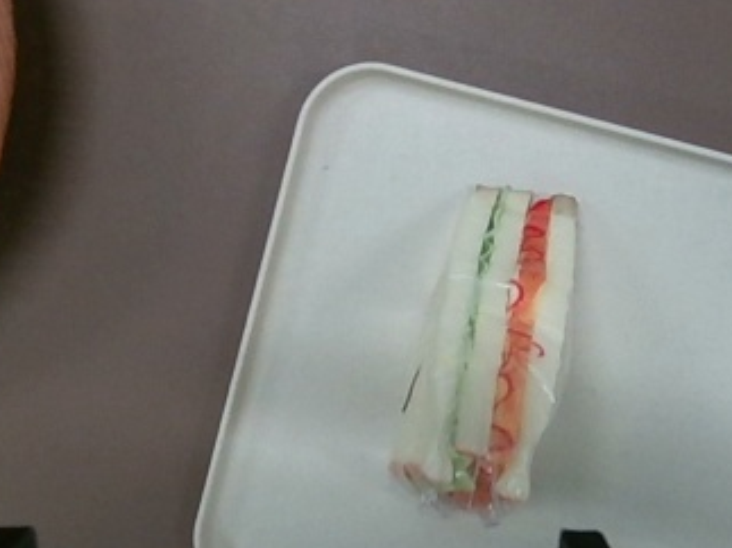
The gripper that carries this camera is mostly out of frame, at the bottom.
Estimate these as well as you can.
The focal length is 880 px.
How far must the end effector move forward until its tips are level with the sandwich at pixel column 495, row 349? 17.5 cm
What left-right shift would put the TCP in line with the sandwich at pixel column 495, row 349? Right by 6.1 cm
